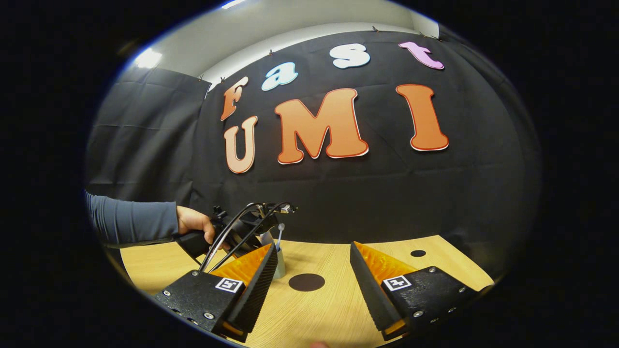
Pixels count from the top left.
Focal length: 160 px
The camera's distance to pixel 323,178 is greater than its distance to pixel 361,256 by 434 millimetres.
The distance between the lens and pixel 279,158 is 607 millimetres.
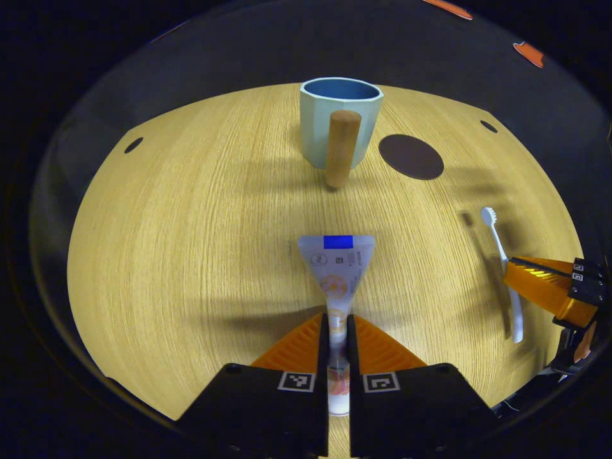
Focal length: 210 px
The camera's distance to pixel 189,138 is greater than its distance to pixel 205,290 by 118 millimetres.
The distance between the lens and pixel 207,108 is 341 millimetres.
